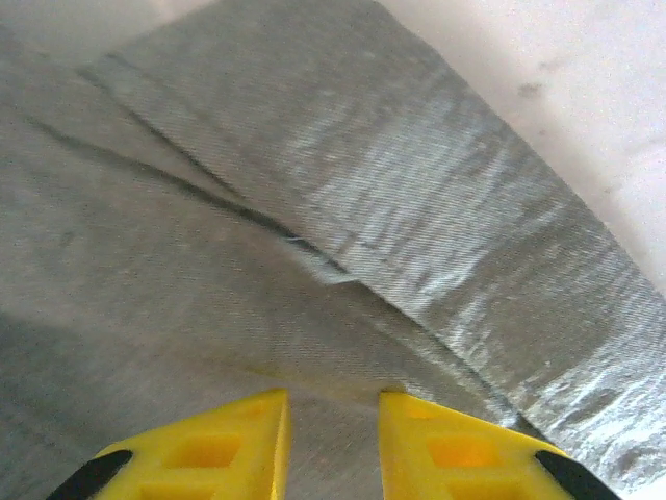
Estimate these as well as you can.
In gripper-forward terms, how far away is the grey cloth near <269, 197> from the tips, in millimeters? 7 millimeters
By how much, and which way, is the grey cloth near <269, 197> off to the side of the gripper, in millimeters? 13 millimeters to the left
